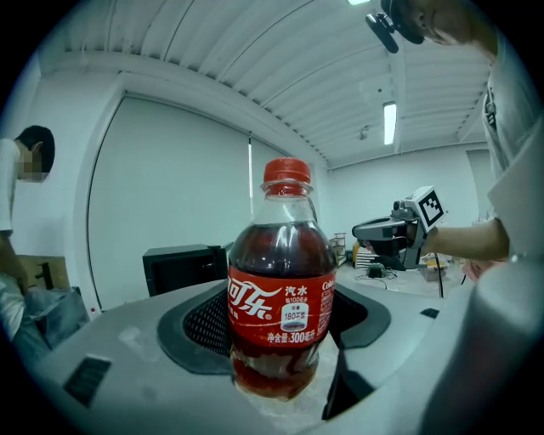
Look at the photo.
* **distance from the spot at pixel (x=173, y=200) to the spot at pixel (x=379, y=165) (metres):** 4.0
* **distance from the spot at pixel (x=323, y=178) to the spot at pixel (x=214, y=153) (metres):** 2.7
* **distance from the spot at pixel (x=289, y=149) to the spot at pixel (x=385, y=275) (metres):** 3.0
